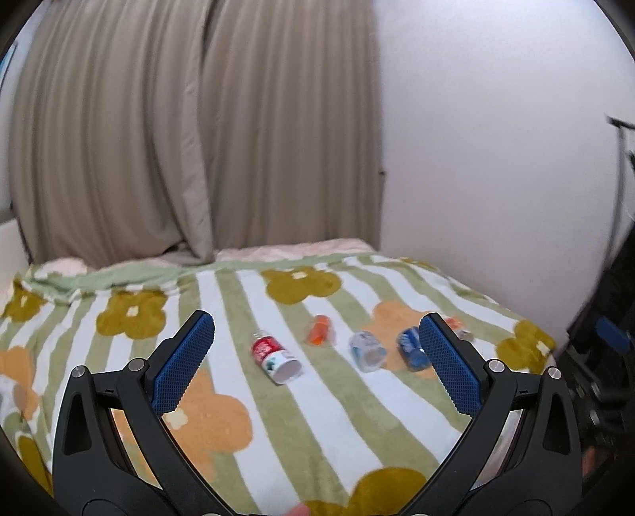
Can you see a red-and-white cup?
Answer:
Yes
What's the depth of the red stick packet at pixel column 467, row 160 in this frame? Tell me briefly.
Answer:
I can't answer that: there isn't a red stick packet in the photo.
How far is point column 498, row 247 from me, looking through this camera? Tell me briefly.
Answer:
66.6 centimetres.
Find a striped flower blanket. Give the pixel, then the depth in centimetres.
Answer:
column 326, row 413, 38.0 centimetres
